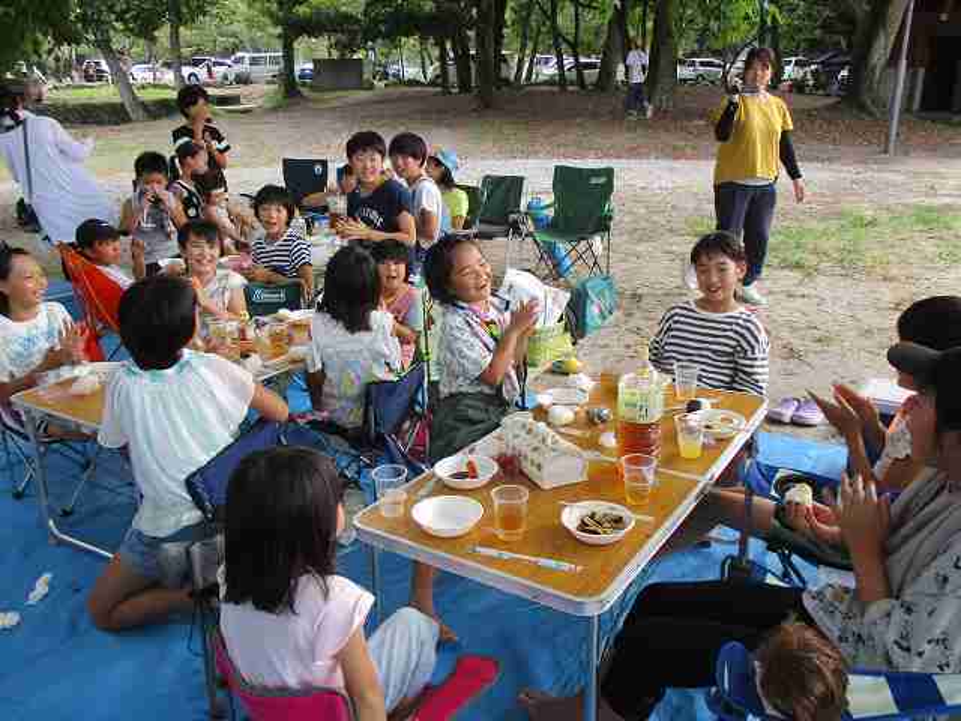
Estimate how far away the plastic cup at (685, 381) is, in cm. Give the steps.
Opposite edges: (686, 362), (684, 401)
Physical size parallel to the image plane ~ 13.5 cm
Size in the image = sqrt((686 - 684)**2 + (401 - 362)**2) = 39 px
Focal length ~ 830 px
Depth = focal length * physical size / size in the image = 830 * 13.5 / 39 = 287.3 cm
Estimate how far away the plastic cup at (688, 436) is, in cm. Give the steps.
Opposite edges: (689, 413), (692, 459)
Physical size parallel to the image plane ~ 14.2 cm
Size in the image = sqrt((692 - 689)**2 + (459 - 413)**2) = 46 px
Depth = focal length * physical size / size in the image = 830 * 14.2 / 46 = 256.2 cm
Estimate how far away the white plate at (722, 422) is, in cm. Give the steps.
Opposite edges: (700, 421), (746, 421)
Physical size parallel to the image plane ~ 15.5 cm
Size in the image = 746 - 700 = 46 px
Depth = focal length * physical size / size in the image = 830 * 15.5 / 46 = 279.7 cm
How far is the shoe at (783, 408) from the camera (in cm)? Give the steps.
Opposite edges: (767, 419), (799, 398)
Physical size parallel to the image plane ~ 21.9 cm
Size in the image = sqrt((799 - 767)**2 + (419 - 398)**2) = 38 px
Depth = focal length * physical size / size in the image = 830 * 21.9 / 38 = 478.3 cm
